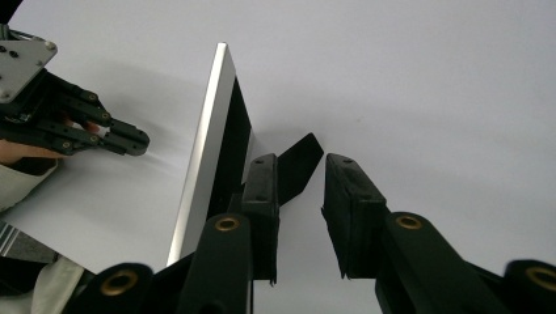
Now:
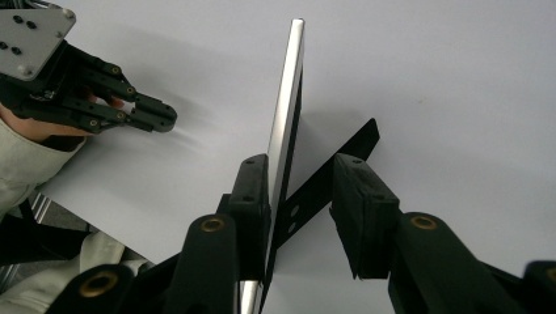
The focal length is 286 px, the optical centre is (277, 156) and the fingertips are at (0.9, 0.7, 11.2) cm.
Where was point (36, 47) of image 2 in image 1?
[16, 74]
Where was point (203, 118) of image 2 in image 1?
[175, 143]
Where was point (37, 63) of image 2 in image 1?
[15, 88]
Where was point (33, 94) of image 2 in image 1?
[8, 117]
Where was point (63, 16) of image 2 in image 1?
[45, 47]
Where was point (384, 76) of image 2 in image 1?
[326, 98]
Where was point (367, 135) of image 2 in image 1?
[308, 147]
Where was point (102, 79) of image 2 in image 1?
[79, 104]
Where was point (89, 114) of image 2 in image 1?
[63, 136]
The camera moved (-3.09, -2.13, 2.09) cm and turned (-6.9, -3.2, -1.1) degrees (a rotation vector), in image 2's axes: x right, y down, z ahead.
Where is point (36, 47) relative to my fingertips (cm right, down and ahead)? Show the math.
Match in image 1: (16, 74)
Lens distortion: too large to triangulate
Depth ≈ 21.0 cm
Right of the camera ≈ -17.9 cm
Down from the camera ≈ -8.1 cm
From the fingertips = (right, down, depth) − fingertips = (-17.9, -8.1, 21.0) − (0.9, 0.7, 11.2) = (-18.8, -8.8, 9.8) cm
Would the fingertips close on that exact spot? no
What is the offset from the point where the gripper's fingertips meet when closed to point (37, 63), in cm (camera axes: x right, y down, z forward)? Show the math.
Match in image 1: (15, 88)
Lens distortion: too large to triangulate
Depth ≈ 21.1 cm
Right of the camera ≈ -17.9 cm
Down from the camera ≈ -7.0 cm
From the fingertips = (right, down, depth) − fingertips = (-17.9, -7.0, 21.1) − (0.9, 0.7, 11.2) = (-18.8, -7.7, 9.9) cm
Would the fingertips close on that exact spot? no
